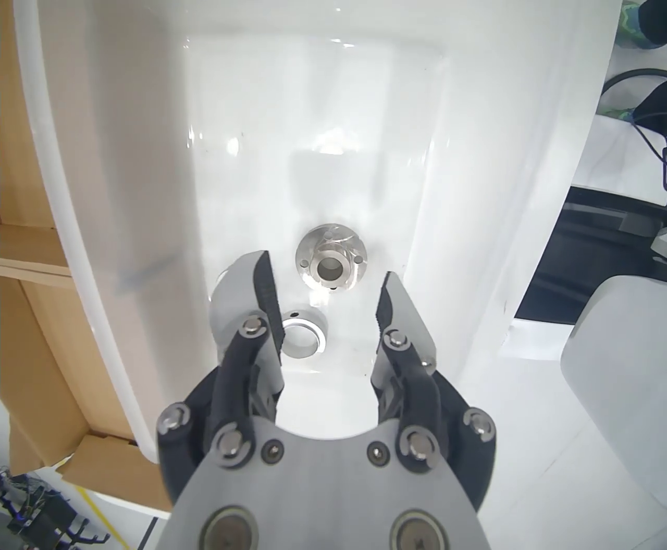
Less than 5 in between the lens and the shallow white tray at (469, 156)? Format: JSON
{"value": false}

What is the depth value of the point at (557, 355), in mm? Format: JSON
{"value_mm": 640}

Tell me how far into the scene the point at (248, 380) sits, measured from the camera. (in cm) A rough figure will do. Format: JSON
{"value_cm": 7}

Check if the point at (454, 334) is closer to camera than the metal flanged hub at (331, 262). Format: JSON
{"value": false}

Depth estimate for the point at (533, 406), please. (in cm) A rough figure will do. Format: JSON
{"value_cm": 114}

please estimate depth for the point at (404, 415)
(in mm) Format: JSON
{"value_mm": 66}

